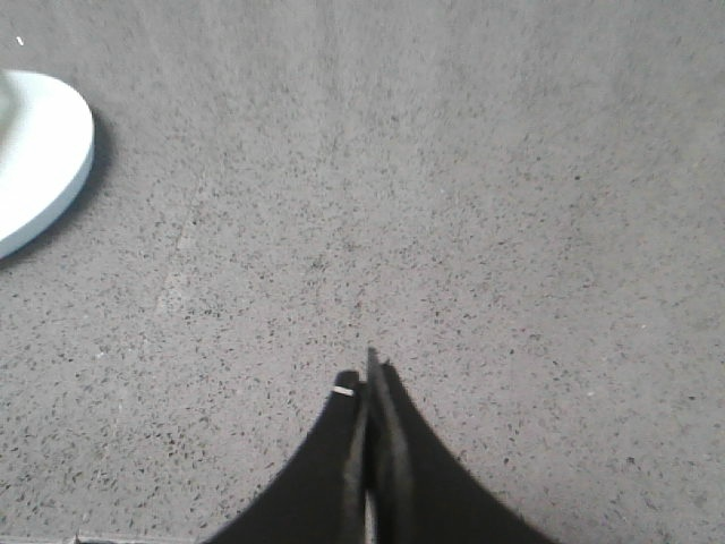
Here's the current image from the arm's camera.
Query: Is the spot at pixel (484,394) out past 600 mm from the camera?
Result: no
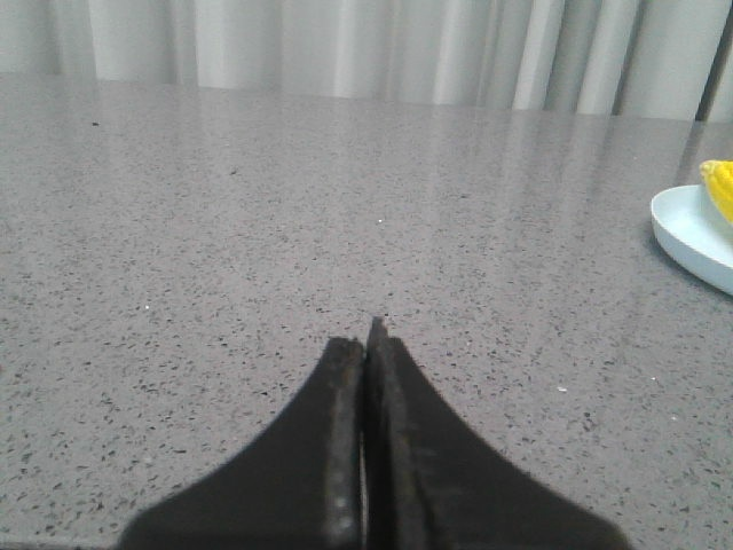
Query: Is the spot at pixel (302,508) out past 20 mm from the camera?
Result: yes
